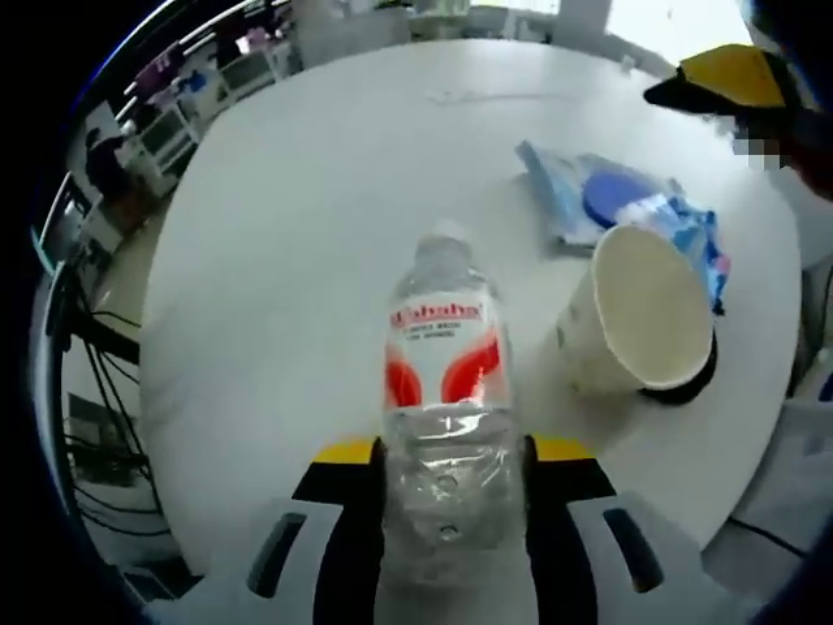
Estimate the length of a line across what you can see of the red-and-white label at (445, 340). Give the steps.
Actual size ≈ 4.0 cm
Edge pixels: (444, 293), (447, 402)
Size in pixels = √((447 − 444)² + (402 − 293)²) = 109 px
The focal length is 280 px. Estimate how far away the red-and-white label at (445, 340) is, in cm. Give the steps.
Depth = focal length × actual size / size in pixels = 280 × 4.0 / 109 = 10.3 cm
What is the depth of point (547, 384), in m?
0.153
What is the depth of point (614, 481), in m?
0.127
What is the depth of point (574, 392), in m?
0.151
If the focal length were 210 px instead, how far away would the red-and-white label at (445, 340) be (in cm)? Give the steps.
Depth = focal length × actual size / size in pixels = 210 × 4.0 / 109 = 7.7 cm
